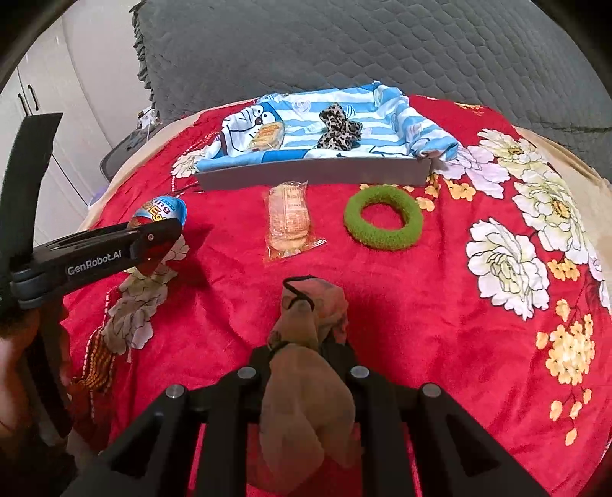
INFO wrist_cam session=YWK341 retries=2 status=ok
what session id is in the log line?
YWK341
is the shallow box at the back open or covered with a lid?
open, no lid
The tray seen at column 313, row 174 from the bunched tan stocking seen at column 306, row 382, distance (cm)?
24.0
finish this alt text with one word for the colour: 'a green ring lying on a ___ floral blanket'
red
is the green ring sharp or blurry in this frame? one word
sharp
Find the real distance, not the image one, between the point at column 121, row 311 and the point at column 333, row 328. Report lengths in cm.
24.3
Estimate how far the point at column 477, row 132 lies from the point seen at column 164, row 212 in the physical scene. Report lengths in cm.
49.2
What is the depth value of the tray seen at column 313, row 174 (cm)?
26.0
